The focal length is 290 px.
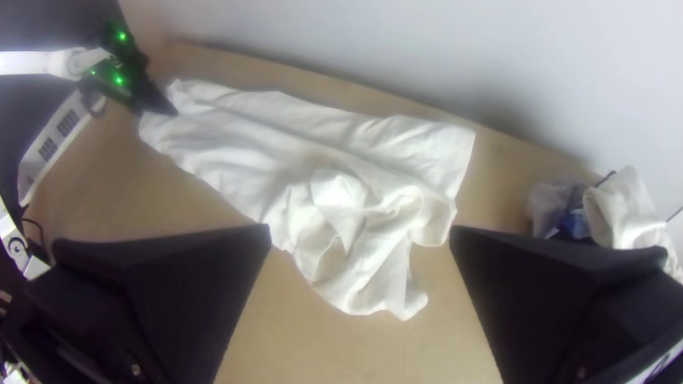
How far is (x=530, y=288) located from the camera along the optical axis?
57mm

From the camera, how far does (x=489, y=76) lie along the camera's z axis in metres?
0.472

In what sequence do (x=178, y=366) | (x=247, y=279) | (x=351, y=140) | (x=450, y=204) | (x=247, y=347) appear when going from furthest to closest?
(x=351, y=140) > (x=450, y=204) > (x=247, y=347) > (x=247, y=279) > (x=178, y=366)

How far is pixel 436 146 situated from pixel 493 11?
10.62 inches

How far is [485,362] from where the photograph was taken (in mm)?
260

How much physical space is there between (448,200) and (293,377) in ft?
0.919

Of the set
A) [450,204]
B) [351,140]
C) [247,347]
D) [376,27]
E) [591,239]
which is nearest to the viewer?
[591,239]

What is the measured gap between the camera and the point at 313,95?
1.673ft

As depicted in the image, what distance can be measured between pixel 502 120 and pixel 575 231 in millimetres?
363

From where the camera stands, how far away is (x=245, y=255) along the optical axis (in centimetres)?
9.2

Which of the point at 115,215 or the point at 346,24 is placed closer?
the point at 115,215

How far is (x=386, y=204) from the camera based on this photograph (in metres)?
0.323

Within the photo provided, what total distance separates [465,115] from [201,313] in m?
0.631

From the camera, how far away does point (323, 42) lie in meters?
0.609

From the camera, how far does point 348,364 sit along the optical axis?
280mm

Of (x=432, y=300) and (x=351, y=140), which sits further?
(x=351, y=140)

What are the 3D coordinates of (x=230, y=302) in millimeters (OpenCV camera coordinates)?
(-34, 35, 81)

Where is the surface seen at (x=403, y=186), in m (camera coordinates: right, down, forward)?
(0.069, -0.006, 0.320)

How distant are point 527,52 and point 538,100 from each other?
0.108 metres

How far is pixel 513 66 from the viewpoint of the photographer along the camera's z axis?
428 millimetres

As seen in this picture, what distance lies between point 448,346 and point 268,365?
20.1 cm

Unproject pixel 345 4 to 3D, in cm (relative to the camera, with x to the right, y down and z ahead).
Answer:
(0.2, -37.2, 49.7)

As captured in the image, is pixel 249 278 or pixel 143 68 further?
pixel 143 68
